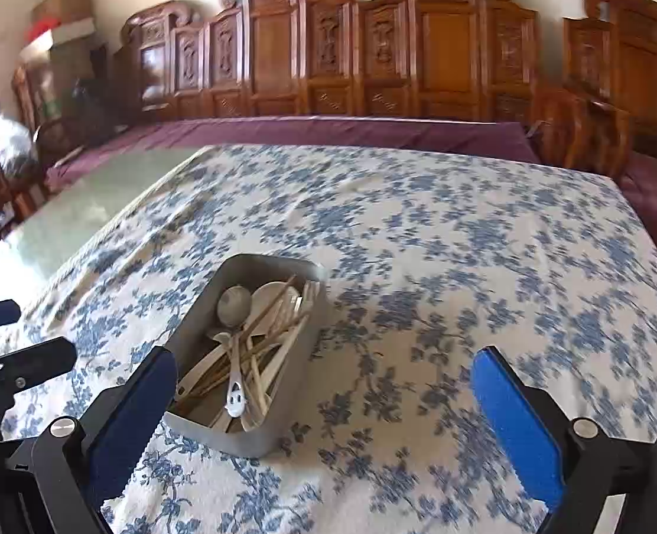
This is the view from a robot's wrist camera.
* **camera depth of the spot at column 601, row 254:** 0.432 m.
* **camera depth of the spot at column 438, row 117:** 1.244 m.
* **camera depth of the spot at column 203, row 46:** 1.403 m.
* **camera depth of the spot at column 547, row 114:** 0.884 m.
* **camera depth of the spot at column 602, row 309:** 0.357 m.
* **camera depth of the spot at column 384, row 510:** 0.237 m.
